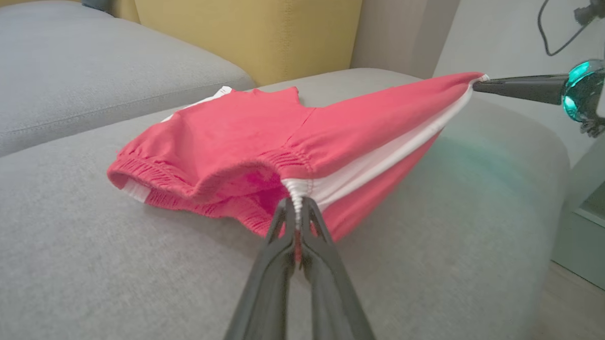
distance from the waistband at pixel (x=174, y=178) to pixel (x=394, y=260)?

The real-world distance between the waistband at pixel (x=174, y=178) and pixel (x=394, y=260) is approximately 7 inches.

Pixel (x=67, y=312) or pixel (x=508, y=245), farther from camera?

Given pixel (x=67, y=312) and pixel (x=508, y=245), the farther one from the lens is pixel (x=508, y=245).

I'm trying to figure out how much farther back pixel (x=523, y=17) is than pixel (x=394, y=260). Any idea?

The range offset of pixel (x=523, y=17) beyond pixel (x=394, y=260) is 20 inches.

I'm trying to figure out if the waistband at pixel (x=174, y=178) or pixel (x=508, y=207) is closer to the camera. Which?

Between pixel (x=508, y=207) and the waistband at pixel (x=174, y=178), the nearer to the camera turns out to be the waistband at pixel (x=174, y=178).

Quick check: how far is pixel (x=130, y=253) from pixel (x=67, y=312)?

The real-world distance between pixel (x=130, y=253) and pixel (x=67, y=312) is approximately 2 inches.

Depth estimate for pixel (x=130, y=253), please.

Pixel (x=130, y=253) is at a depth of 7 inches.

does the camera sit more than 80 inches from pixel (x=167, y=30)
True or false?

False.

